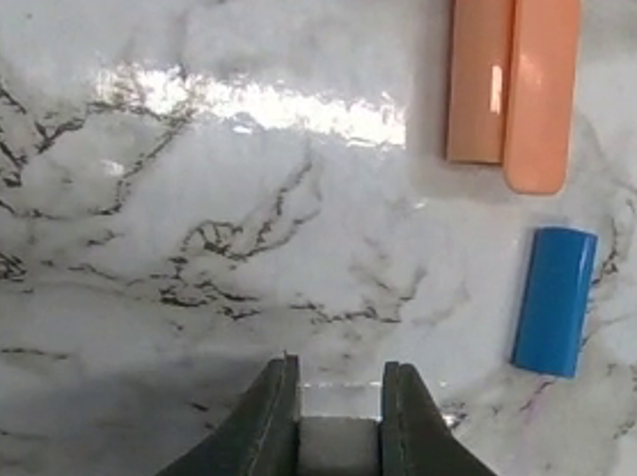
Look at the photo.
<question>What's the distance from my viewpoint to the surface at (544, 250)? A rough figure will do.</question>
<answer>~18 centimetres.</answer>
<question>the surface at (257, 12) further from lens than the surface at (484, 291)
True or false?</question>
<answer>False.</answer>
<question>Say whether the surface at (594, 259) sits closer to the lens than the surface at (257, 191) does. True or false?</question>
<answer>False.</answer>
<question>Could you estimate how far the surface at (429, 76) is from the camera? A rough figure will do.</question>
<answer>~17 centimetres.</answer>
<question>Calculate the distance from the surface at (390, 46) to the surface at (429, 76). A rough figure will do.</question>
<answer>~1 centimetre.</answer>
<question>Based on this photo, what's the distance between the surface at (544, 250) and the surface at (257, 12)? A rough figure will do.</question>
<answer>~7 centimetres.</answer>
